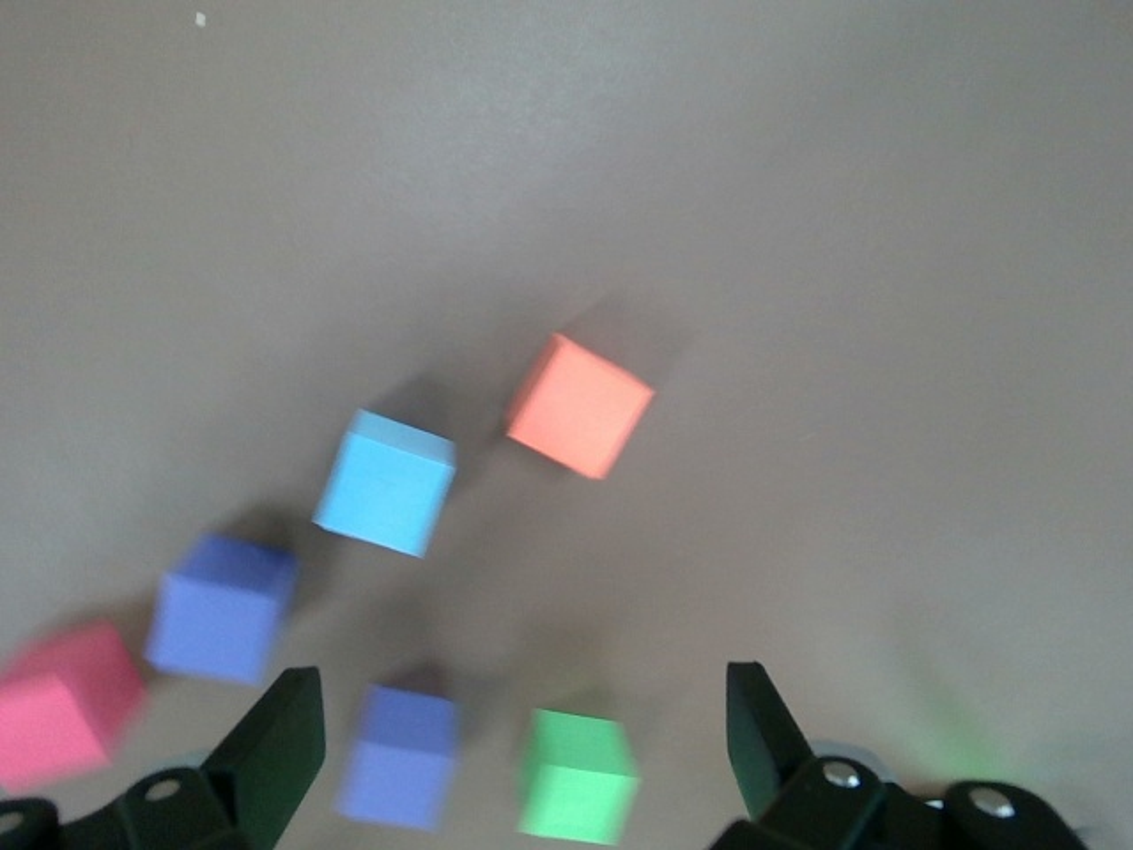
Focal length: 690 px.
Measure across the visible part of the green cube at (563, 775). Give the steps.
Real span ≈ 8.5 cm
Endpoints: (523, 770), (635, 786)
Span in pixels = √((635 − 523)² + (786 − 770)²) = 113 px
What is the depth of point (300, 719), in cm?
13.7
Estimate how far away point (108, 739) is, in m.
0.42
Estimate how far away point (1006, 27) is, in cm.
43.3
